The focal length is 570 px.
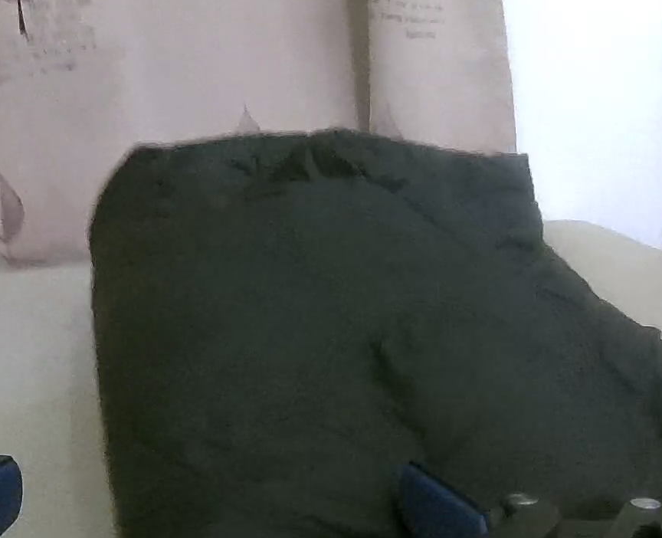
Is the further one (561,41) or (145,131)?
(561,41)

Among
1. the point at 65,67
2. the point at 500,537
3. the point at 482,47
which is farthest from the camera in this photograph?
the point at 482,47

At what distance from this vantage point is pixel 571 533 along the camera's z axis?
8.7cm

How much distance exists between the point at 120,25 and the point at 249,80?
0.141 metres

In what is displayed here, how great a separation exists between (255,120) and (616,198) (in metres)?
0.566

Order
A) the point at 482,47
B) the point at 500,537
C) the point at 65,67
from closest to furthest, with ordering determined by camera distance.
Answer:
the point at 500,537 → the point at 65,67 → the point at 482,47

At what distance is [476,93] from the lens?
24.88 inches

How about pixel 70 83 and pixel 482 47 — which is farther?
pixel 482 47

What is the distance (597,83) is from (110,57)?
2.058ft

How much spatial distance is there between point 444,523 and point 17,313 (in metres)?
0.464

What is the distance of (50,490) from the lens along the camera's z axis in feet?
0.867

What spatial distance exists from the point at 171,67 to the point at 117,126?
0.079 meters

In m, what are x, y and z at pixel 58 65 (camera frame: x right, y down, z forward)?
(-0.249, -0.202, 0.481)

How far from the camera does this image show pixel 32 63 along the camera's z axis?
18.53 inches

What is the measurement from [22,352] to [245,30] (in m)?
0.375

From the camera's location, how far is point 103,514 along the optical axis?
253mm

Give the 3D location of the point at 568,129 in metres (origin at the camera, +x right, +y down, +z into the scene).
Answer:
(0.331, -0.193, 0.724)

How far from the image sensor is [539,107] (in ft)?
2.272

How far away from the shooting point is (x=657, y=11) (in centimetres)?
72.1

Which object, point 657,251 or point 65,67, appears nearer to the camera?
point 65,67

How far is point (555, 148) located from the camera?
72.5 centimetres

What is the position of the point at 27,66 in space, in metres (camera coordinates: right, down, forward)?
(-0.277, -0.203, 0.470)

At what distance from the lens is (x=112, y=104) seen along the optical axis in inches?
20.31
